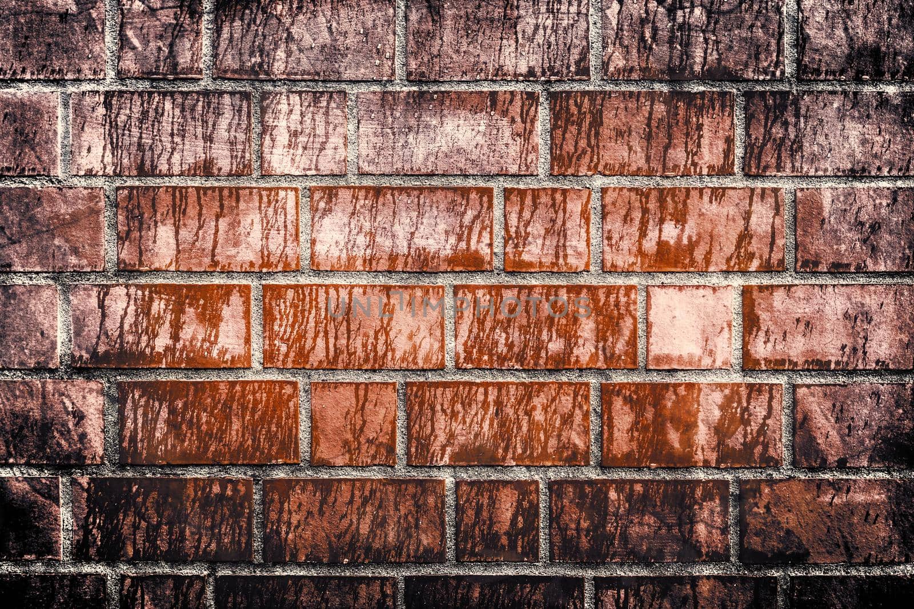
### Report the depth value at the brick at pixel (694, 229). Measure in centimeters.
79.3cm

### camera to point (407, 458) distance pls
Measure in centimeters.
80.8cm

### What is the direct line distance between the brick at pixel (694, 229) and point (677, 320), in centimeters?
12.3cm

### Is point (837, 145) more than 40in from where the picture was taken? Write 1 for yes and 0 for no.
0

